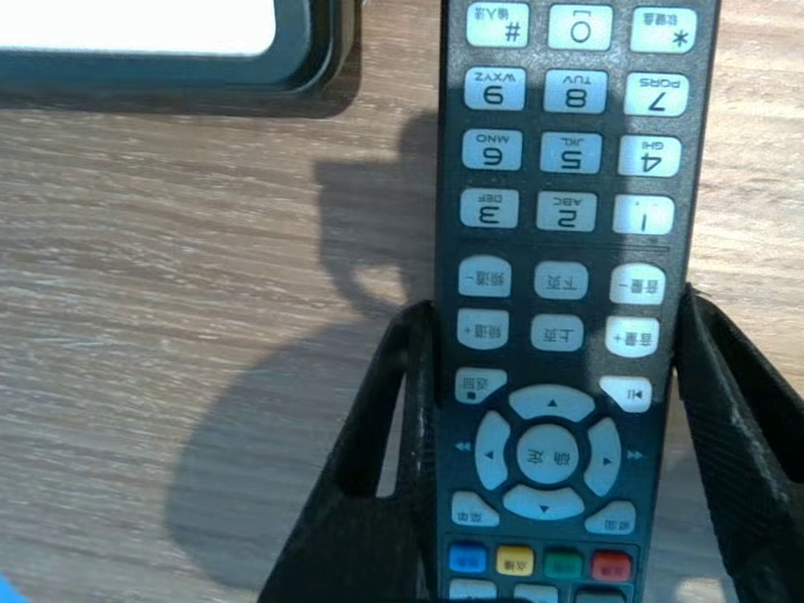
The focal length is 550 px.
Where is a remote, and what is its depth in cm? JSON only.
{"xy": [576, 65], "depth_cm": 9.1}
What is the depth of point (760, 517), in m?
0.07
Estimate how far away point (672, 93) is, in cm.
9.1
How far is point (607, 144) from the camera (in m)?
0.10
